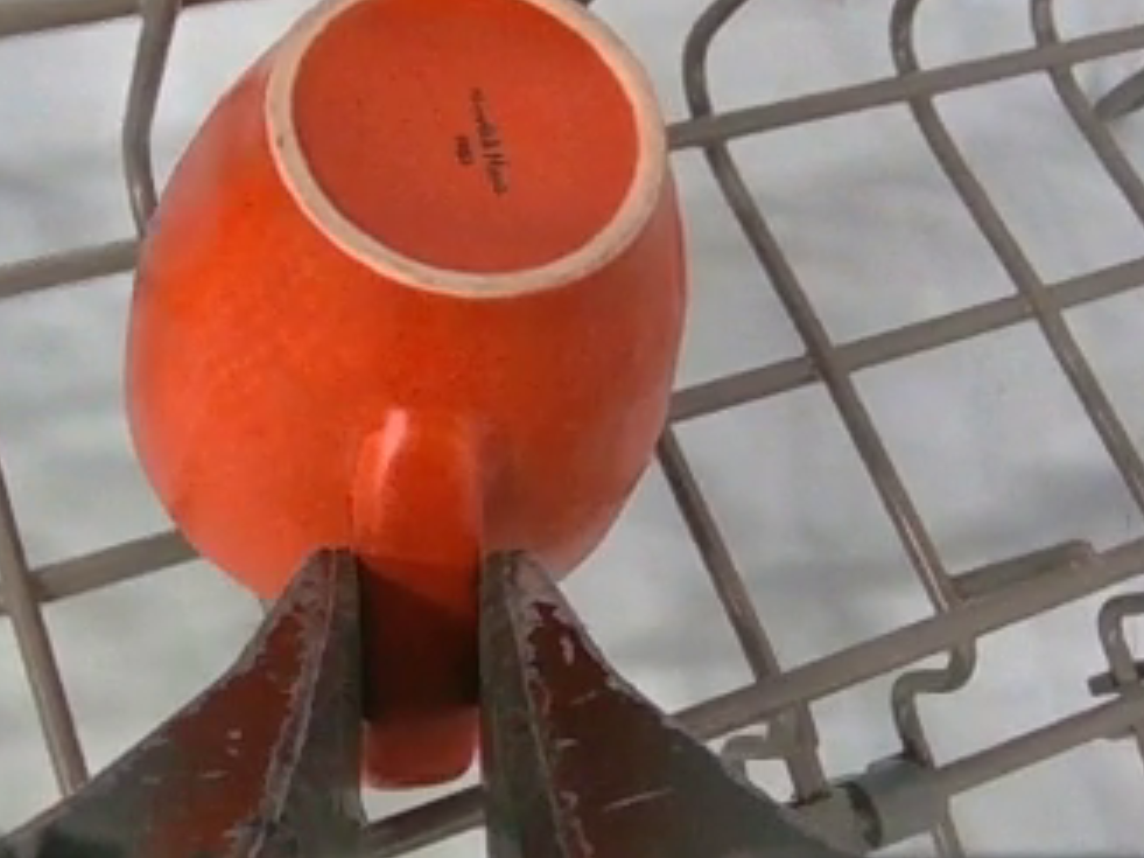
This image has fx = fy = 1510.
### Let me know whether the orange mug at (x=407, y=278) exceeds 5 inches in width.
Nope.

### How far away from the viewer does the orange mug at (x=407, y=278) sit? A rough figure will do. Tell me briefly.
The orange mug at (x=407, y=278) sits about 5 inches away.

